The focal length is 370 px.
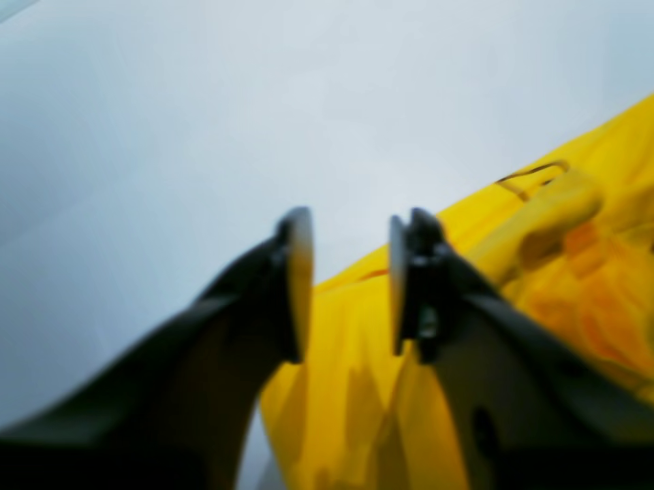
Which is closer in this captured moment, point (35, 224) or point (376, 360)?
point (376, 360)

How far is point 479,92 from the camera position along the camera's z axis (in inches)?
11.14

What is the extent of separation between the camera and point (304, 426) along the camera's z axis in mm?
229

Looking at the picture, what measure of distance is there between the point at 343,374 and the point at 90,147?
289 millimetres

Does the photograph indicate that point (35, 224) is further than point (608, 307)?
Yes

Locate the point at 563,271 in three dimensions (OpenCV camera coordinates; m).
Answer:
(0.145, 0.016, 0.215)

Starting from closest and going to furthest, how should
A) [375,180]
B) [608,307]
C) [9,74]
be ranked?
[608,307]
[375,180]
[9,74]

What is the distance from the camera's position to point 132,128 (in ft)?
1.100

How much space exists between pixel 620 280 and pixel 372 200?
16.6cm

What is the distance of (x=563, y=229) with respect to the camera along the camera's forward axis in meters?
0.217

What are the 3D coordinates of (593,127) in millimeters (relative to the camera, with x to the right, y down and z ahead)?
(195, -86, 256)

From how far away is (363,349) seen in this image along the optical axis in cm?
23.5

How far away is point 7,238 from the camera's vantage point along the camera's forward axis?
1.035 ft

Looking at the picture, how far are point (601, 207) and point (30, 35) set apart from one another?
537mm

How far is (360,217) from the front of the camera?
268 mm

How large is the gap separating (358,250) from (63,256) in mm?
230

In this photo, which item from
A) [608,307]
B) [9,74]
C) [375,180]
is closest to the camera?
[608,307]

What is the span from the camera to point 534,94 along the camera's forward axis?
0.899 feet

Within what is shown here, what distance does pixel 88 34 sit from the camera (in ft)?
1.267

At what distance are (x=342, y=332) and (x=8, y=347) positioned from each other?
0.244 meters

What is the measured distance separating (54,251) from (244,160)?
0.164 meters

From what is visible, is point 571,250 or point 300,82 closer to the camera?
point 571,250

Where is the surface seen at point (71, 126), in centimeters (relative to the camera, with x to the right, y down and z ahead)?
(-22.5, -10.5, 34.7)
